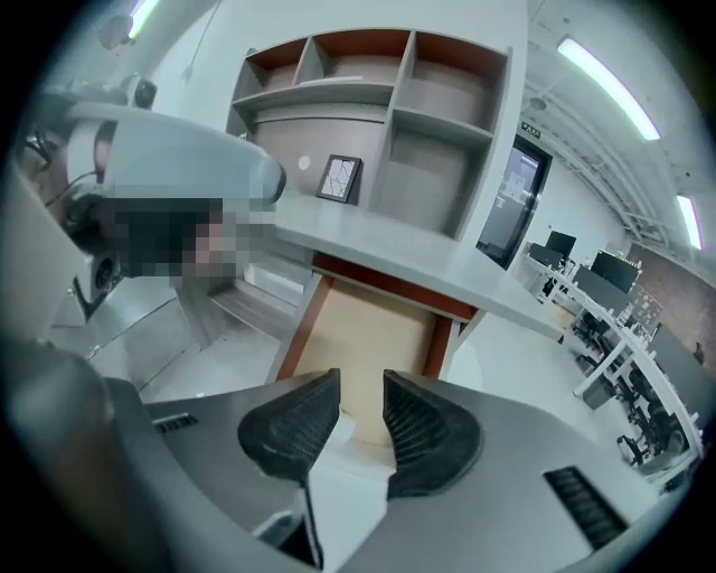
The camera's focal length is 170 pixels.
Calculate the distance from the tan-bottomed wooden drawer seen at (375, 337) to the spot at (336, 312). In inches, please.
2.7 in
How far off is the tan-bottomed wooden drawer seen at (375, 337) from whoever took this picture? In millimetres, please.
242 mm
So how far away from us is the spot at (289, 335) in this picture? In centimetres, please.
18.8 cm
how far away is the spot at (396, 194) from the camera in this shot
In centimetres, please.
50.0 cm
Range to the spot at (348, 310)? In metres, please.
0.254 m
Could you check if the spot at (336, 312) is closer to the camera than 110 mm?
No
